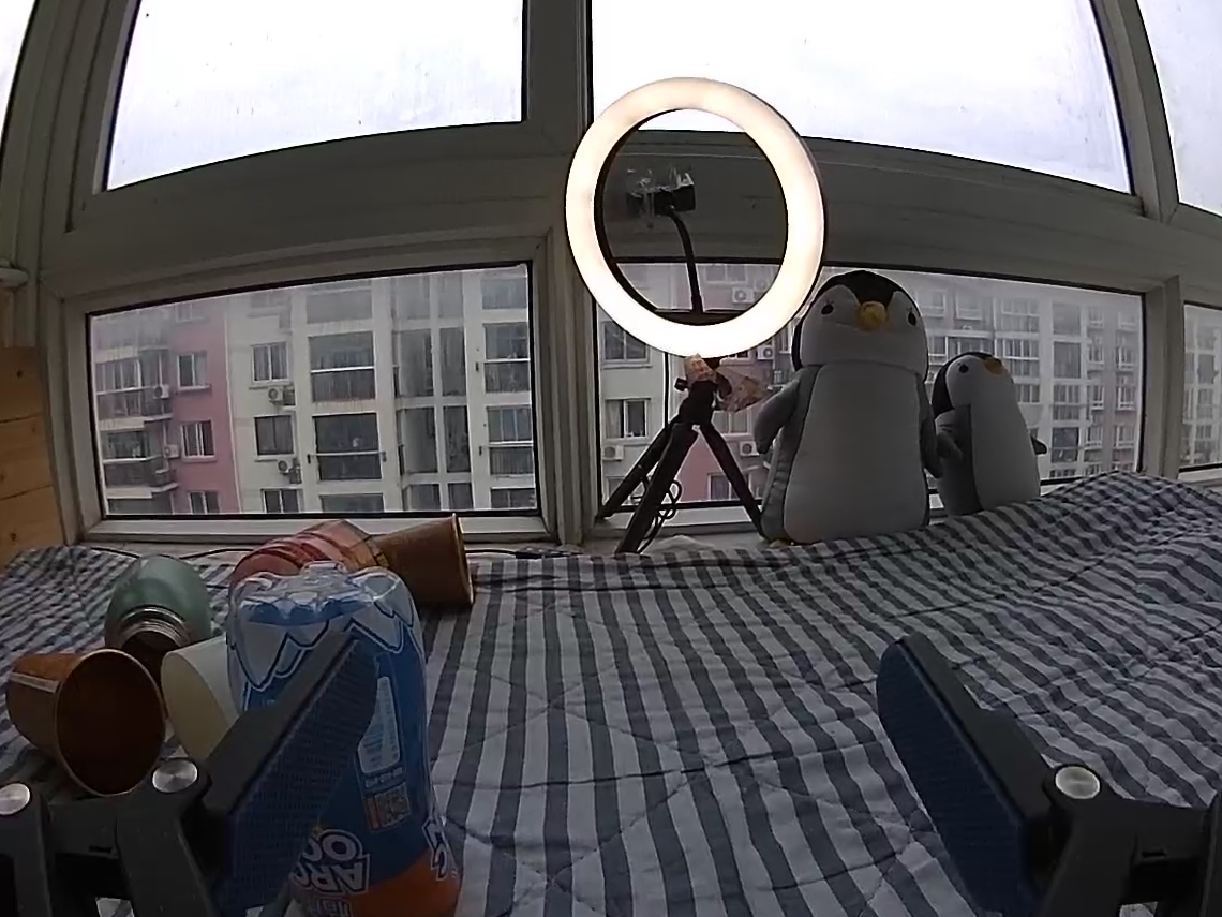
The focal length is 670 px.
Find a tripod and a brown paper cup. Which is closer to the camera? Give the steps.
Tripod: pixel (659, 462), depth: about 60.9 cm
Brown paper cup: pixel (427, 555), depth: about 46.6 cm
Depths: 46.6 < 60.9
Closer: brown paper cup
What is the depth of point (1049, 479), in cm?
79.3
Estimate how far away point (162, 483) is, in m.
0.719
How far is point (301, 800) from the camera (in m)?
0.078
